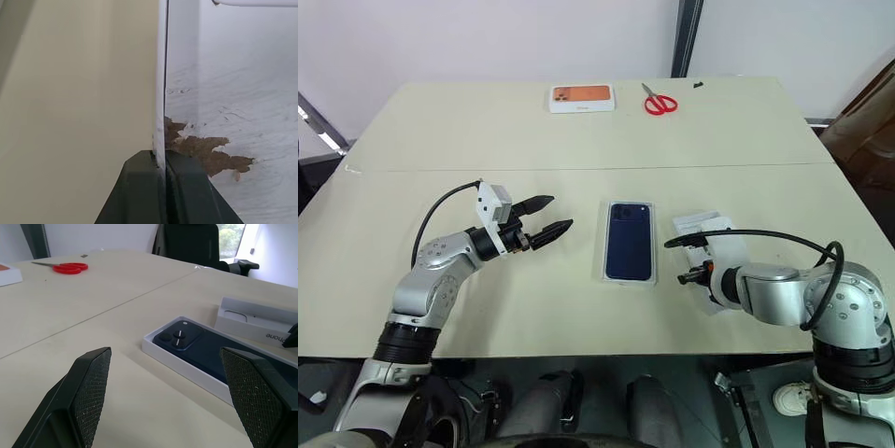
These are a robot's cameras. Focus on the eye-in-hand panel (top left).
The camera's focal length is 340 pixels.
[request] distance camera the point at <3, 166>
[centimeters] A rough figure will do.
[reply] About 12 centimeters
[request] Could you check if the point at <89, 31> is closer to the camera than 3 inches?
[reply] No
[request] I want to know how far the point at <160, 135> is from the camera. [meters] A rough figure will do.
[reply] About 0.11 meters
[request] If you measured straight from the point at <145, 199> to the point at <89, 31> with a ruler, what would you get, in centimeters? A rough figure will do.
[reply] About 8 centimeters
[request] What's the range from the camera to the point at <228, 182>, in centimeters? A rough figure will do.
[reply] About 11 centimeters
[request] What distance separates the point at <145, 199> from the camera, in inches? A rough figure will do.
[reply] About 3 inches
